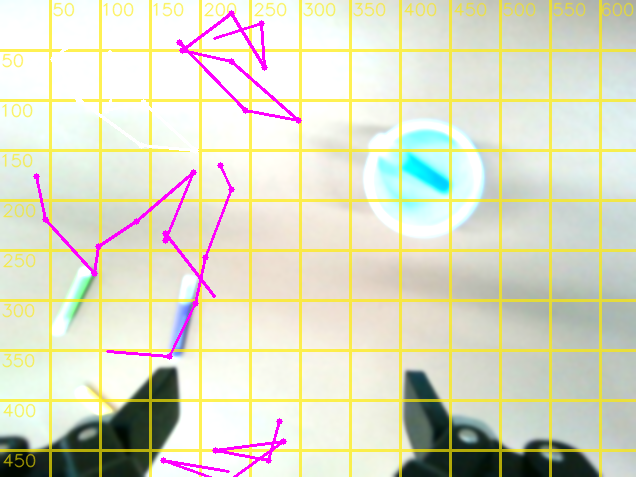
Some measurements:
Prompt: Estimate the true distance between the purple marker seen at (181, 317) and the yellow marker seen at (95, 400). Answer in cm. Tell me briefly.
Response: About 23.5 cm apart.

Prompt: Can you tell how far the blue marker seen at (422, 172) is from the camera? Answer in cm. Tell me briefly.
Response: The camera is 32.4 cm from the blue marker seen at (422, 172).

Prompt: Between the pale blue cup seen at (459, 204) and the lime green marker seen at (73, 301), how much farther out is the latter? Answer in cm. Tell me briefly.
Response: Just about 21.6 cm.

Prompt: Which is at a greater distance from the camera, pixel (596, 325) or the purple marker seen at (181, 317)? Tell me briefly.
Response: I think the purple marker seen at (181, 317).

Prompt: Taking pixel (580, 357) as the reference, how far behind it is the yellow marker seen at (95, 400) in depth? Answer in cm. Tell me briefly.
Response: Around 17.5 cm, I think.

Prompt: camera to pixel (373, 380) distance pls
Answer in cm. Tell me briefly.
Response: Depth: 48.2 cm.

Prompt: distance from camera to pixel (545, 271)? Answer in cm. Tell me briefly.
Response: Looks like 39.8 cm.

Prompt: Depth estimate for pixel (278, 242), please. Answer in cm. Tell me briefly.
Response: Approximately 45.4 cm.

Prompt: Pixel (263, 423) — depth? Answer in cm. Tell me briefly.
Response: Its depth is about 54.2 cm.

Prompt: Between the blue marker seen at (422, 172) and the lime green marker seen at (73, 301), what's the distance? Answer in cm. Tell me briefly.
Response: Best guess: 51.2 cm.

